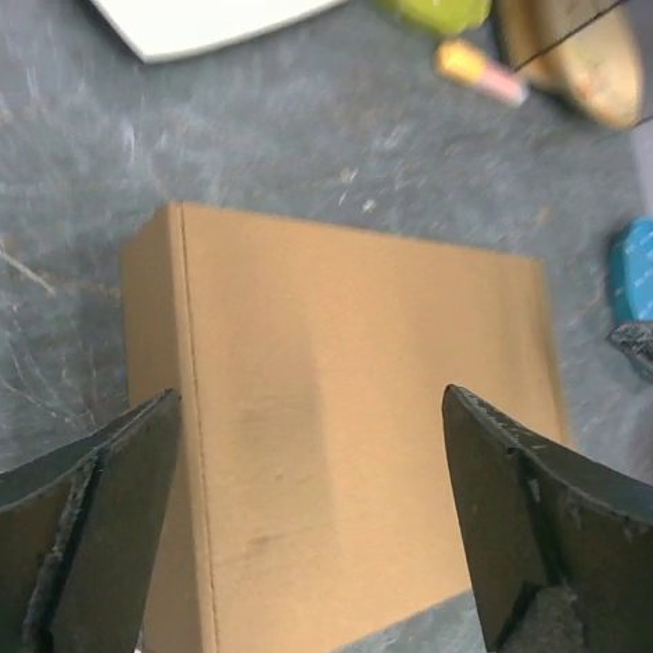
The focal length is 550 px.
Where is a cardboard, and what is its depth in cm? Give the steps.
Location: (311, 343)
Opposite edges: (337, 227), (362, 635)
Apparent size = sqrt((362 - 337)^2 + (635 - 227)^2) = 409 px
True size ≈ 17.8 cm
Depth = focal length * true size / apparent size = 550 * 17.8 / 409 = 23.9 cm
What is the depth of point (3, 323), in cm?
21.9
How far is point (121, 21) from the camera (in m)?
0.250
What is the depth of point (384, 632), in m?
0.308
